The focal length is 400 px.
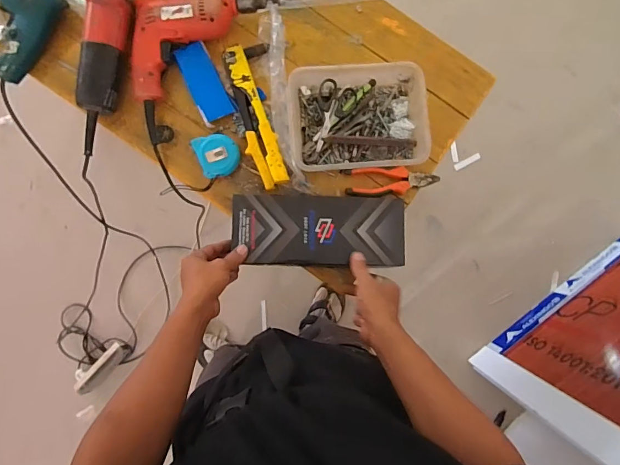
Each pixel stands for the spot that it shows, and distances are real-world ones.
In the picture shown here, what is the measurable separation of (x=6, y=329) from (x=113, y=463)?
1.66 meters

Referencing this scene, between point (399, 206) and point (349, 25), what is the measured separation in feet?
1.10

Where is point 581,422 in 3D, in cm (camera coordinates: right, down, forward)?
(60.1, 42.2, 86.6)

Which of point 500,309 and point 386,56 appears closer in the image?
point 386,56

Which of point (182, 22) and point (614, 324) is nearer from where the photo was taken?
point (182, 22)

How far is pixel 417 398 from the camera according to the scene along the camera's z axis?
1.594 ft

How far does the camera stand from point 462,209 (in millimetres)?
1490

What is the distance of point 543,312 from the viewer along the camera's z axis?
1328mm

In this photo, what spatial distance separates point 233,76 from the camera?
668 millimetres

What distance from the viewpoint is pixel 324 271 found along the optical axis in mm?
679

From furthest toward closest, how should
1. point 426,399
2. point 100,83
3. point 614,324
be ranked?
point 614,324 > point 100,83 > point 426,399

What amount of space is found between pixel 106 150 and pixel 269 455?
1171 mm

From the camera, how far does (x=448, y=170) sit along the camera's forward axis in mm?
1398

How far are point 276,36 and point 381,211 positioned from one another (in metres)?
0.34

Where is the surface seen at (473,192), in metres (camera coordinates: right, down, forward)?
(0.611, -0.152, 1.475)

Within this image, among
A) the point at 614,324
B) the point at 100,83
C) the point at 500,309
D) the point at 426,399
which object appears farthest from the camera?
the point at 500,309

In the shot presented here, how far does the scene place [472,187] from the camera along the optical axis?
1.47 metres

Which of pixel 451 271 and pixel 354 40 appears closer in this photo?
pixel 354 40

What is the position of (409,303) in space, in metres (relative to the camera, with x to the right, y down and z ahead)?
(0.381, 0.269, 1.511)

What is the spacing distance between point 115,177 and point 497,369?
4.297 ft

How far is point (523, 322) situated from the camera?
1.35 meters

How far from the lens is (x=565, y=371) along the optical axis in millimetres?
1068

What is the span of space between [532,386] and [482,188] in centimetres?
72.4
